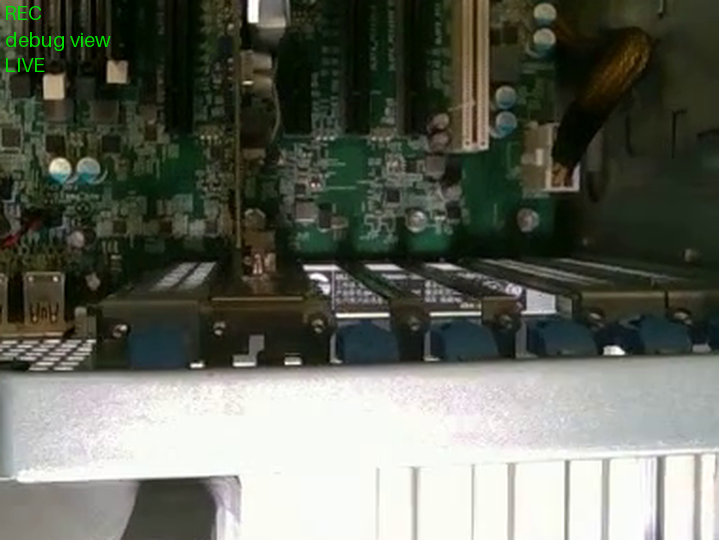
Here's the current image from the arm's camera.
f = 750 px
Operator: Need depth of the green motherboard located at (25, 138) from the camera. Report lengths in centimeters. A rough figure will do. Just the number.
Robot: 25
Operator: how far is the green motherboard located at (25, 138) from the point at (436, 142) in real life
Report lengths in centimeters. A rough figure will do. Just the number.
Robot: 14
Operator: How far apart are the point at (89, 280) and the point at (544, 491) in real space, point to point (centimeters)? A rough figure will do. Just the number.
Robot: 20
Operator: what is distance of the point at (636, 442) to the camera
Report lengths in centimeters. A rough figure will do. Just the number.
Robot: 12
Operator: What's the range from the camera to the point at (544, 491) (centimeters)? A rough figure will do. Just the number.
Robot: 31
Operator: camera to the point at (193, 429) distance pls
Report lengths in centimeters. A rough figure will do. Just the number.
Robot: 11
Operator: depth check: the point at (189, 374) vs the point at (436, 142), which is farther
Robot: point at (436, 142)
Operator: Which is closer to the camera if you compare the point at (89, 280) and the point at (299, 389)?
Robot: point at (299, 389)
